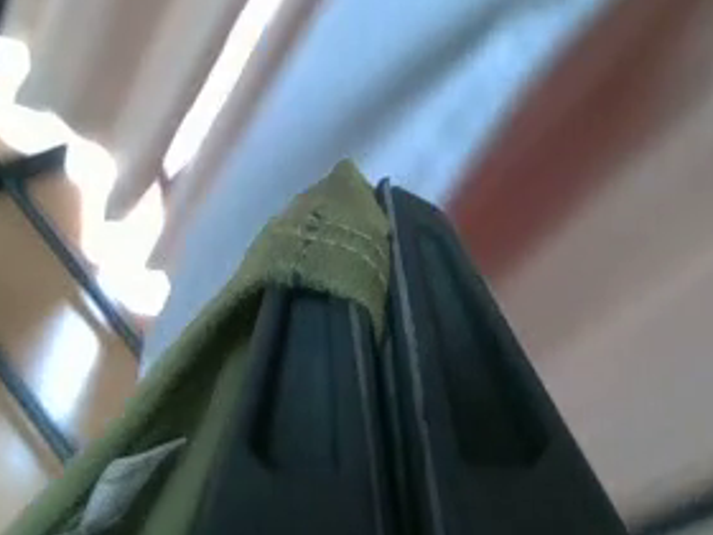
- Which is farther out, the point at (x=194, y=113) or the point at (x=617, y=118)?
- The point at (x=194, y=113).
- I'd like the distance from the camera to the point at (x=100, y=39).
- ~0.961 meters.
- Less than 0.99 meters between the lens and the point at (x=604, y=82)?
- Yes.
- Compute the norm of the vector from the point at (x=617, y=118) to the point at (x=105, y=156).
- ~0.650 meters.
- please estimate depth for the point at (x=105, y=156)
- ~1.054 meters.
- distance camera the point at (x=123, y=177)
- ~1.062 meters.
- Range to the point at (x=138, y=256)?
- ~1.064 meters.
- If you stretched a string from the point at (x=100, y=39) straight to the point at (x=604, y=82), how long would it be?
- ~0.589 meters.
